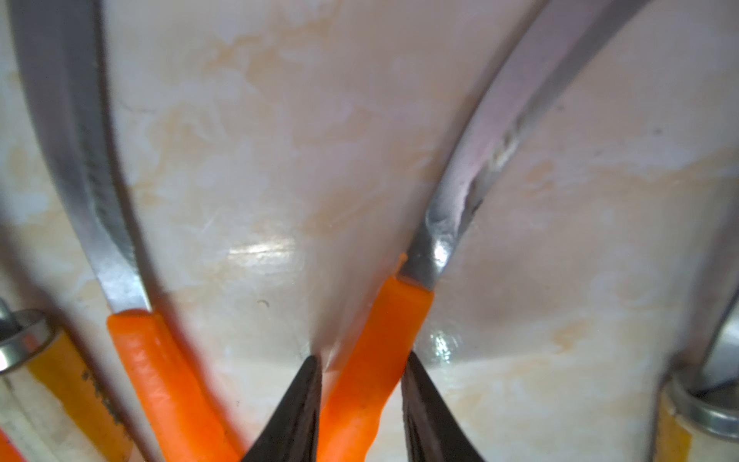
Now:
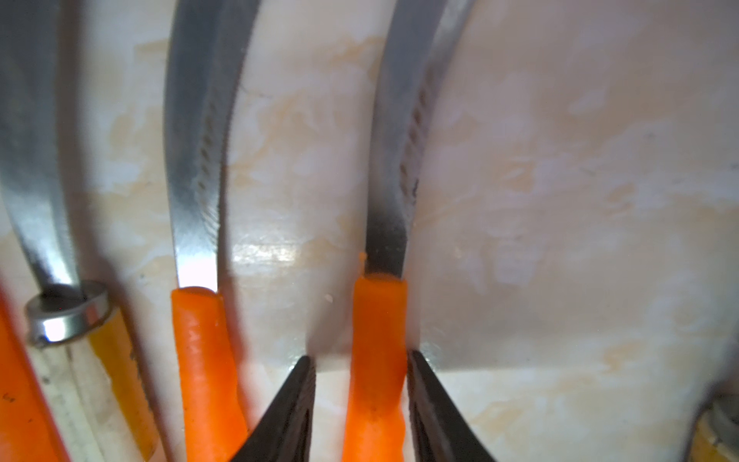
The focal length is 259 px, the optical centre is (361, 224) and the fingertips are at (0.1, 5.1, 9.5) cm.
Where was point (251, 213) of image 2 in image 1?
[167, 230]
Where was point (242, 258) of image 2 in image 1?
[171, 274]
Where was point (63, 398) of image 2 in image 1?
[13, 424]
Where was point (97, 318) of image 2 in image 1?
[37, 346]
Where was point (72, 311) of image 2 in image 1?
[5, 343]
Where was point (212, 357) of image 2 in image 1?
[164, 373]
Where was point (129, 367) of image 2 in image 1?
[83, 388]
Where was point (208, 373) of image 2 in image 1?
[164, 388]
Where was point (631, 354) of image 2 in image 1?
[582, 333]
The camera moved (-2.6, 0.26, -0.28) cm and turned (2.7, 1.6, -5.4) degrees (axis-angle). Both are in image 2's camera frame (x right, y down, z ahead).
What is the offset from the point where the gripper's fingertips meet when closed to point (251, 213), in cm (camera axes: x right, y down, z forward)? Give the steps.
In image 1: (167, 230)
Lens distortion: small
Without the rotation = (167, 230) rotated by (-2.7, -1.6, 5.4) degrees = (155, 223)
Shift in x = 155 - 251 = -96 px
Pixels from centre = 155 - 361 = -206 px
Depth = (focal length * move right - pixels from centre * move ahead) / shift = (259 * (-2.6) - (-206) * (-0.28)) / (-96) = (-673.4 - 57.68) / (-96) = -731.08 / (-96) = 7.6 cm
Right of the camera = (x - centre x) * depth / focal length = (251 - 361) * 7.6 / 259 = -3.2 cm
Down from the camera = (y - centre y) * depth / focal length = (213 - 224) * 7.6 / 259 = -0.3 cm
From the fingertips = (right, down, depth) - fingertips = (-3.2, -0.3, 7.6) - (0.1, 5.1, 9.5) = (-3.3, -5.4, -1.9) cm
Between the fingers? no
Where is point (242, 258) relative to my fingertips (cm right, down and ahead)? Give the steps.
In image 1: (171, 274)
Lens distortion: small
Without the rotation = (171, 274) rotated by (-2.7, -1.6, 5.4) degrees = (153, 269)
Shift in x = 153 - 242 = -89 px
Pixels from centre = 153 - 361 = -208 px
Depth = (focal length * move right - pixels from centre * move ahead) / shift = (259 * (-2.6) - (-208) * (-0.28)) / (-89) = (-673.4 - 58.24) / (-89) = -731.64 / (-89) = 8.2 cm
Right of the camera = (x - centre x) * depth / focal length = (242 - 361) * 8.2 / 259 = -3.8 cm
Down from the camera = (y - centre y) * depth / focal length = (258 - 224) * 8.2 / 259 = 1.1 cm
From the fingertips = (right, down, depth) - fingertips = (-3.8, 1.1, 8.2) - (0.1, 5.1, 9.5) = (-3.9, -4.0, -1.3) cm
Between the fingers? no
